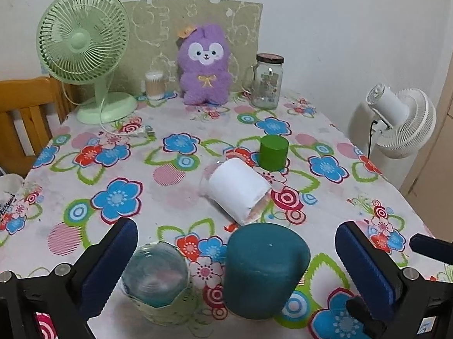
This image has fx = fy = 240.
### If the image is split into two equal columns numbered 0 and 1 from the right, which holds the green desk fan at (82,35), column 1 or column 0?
Column 1

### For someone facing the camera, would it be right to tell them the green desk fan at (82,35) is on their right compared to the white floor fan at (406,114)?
Yes

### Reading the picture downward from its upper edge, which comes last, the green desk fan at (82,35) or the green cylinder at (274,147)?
The green cylinder

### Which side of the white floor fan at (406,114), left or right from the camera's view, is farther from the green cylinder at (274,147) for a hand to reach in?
Right

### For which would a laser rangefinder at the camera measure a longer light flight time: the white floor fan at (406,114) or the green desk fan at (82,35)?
The white floor fan

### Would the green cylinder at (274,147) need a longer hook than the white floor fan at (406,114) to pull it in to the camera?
No

